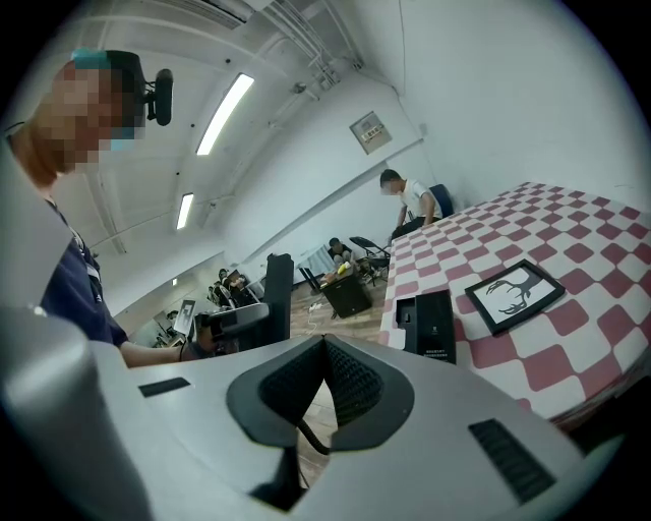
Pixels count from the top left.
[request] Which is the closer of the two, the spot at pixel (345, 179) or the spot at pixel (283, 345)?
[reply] The spot at pixel (283, 345).
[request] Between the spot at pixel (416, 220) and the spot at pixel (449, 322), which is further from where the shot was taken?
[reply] The spot at pixel (416, 220).
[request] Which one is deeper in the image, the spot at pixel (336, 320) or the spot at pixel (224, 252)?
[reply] The spot at pixel (224, 252).
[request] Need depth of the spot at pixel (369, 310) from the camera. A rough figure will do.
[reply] 1.7 m.
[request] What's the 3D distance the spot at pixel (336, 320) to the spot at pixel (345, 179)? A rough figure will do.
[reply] 2.2 m.
